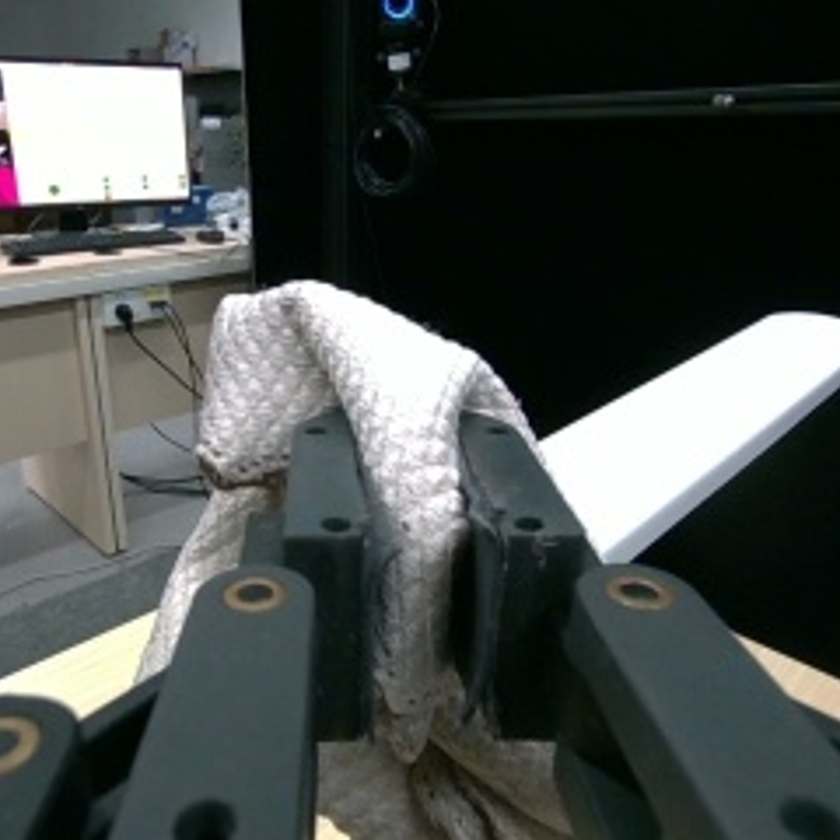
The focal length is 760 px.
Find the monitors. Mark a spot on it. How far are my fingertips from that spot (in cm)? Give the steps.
Where the fingertips would meet: at (403, 472), depth ≈ 11.4 cm
Monitors: at (61, 134), depth ≈ 191.8 cm
Forward = object depth − fingertip depth = 191.8 − 11.4 = 180.4 cm
Right of the fingertips ≈ -71.5 cm
Down from the fingertips ≈ -73.7 cm
Distance = √(forward² + right² + down²) = √(180.4² + (-71.5)² + (-73.7)²) = 207.6 cm
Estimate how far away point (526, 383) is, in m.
1.46
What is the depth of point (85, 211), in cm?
206.1
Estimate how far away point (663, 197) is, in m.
1.20
